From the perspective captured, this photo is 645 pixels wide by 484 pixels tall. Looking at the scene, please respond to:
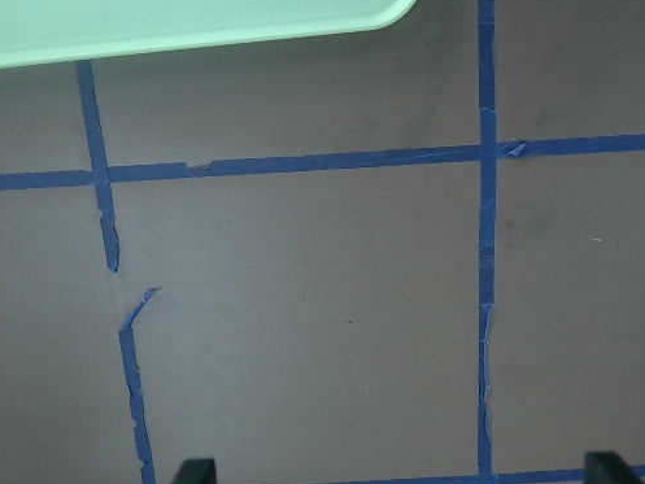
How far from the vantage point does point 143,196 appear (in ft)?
1.268

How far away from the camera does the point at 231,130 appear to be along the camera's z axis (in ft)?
1.229

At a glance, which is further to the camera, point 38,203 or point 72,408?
point 72,408

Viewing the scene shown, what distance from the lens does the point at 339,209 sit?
0.385 m

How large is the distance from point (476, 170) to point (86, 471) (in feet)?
1.137

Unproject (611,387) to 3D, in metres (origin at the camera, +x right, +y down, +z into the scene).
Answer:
(0.203, 0.102, 0.412)

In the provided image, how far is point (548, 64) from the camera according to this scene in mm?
359

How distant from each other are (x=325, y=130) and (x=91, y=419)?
0.260 metres

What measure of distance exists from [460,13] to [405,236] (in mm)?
138

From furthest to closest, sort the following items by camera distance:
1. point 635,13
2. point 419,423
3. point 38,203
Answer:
point 419,423
point 38,203
point 635,13

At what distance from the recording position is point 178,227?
0.391m

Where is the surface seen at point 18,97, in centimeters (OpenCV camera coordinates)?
(-18.3, -8.7, 37.3)

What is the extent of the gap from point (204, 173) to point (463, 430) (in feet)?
0.828

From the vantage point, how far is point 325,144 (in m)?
0.375

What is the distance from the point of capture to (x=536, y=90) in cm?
36.3

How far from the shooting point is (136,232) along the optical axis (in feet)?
1.288

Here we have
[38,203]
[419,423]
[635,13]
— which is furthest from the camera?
[419,423]

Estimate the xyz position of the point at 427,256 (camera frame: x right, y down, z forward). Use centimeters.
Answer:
(6.9, 0.9, 39.2)

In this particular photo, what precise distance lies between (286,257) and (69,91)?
0.165 metres

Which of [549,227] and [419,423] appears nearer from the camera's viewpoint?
[549,227]

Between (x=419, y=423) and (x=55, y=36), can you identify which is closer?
(x=55, y=36)

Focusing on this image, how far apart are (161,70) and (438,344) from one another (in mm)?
249

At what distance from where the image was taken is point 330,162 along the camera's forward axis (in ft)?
1.238
